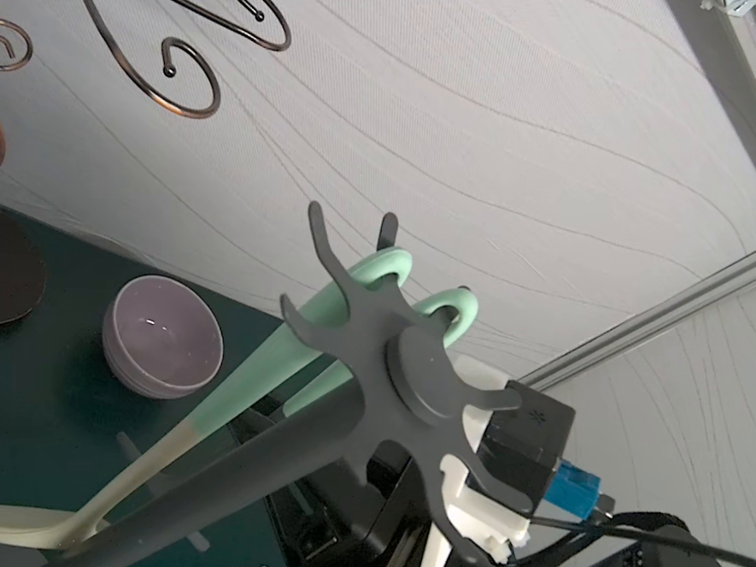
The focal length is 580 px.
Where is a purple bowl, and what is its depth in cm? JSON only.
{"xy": [159, 340], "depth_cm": 57.5}
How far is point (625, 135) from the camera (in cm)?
61.3
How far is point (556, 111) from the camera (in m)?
0.576
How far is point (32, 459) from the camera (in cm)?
46.5
